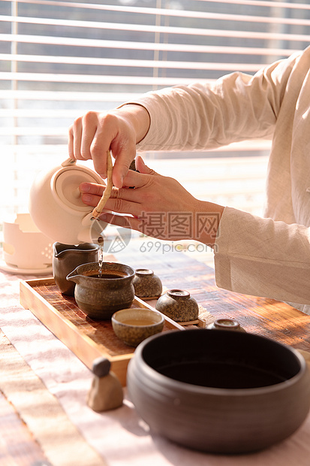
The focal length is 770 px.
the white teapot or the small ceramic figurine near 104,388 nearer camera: The small ceramic figurine
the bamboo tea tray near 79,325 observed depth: 44.6 inches
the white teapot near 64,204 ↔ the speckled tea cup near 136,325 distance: 9.7 inches
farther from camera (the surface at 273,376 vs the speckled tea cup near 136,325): The speckled tea cup near 136,325
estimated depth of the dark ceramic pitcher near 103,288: 43.9 inches
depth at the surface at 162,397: 33.4 inches
